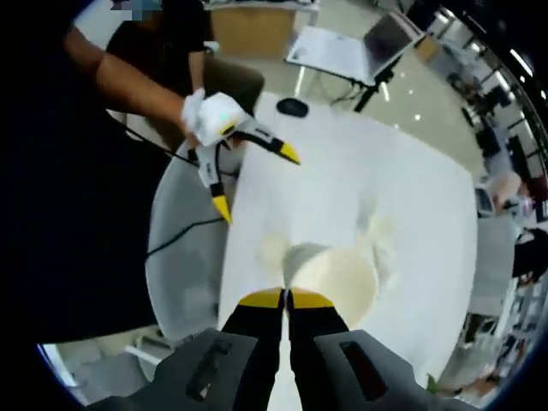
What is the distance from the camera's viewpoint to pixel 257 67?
149.5 centimetres

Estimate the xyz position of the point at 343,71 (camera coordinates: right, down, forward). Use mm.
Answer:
(176, -396, 395)

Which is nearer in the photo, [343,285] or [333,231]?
[343,285]

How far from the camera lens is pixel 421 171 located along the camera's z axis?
538mm

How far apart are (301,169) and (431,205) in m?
0.516

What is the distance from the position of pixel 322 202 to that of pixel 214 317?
1.389 feet

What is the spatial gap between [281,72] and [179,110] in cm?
178.1

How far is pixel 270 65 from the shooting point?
4.976 feet

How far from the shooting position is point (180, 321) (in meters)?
0.290

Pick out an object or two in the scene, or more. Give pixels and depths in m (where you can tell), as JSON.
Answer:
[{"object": "grey chair", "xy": [185, 257], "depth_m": 0.334}, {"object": "stand", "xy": [347, 56]}]

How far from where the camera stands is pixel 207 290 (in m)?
0.393

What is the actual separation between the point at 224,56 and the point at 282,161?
200.0cm

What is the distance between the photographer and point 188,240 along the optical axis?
343 millimetres

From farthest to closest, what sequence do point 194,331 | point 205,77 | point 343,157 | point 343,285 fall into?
point 205,77 → point 343,157 → point 194,331 → point 343,285

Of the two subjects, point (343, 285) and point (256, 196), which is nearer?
point (343, 285)

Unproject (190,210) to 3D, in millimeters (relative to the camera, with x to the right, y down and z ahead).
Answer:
(-191, 4, 342)

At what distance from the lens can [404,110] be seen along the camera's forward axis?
5.878 ft

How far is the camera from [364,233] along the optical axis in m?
0.463
